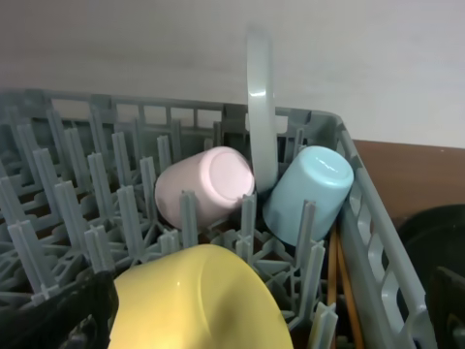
gripper-frame offset to the yellow bowl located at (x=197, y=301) (metres; positive means right and up and forward) = -0.034, -0.041, +0.031
fingertip approach offset of the blue cup (metres) = 0.184
the blue cup left-right relation to gripper = right
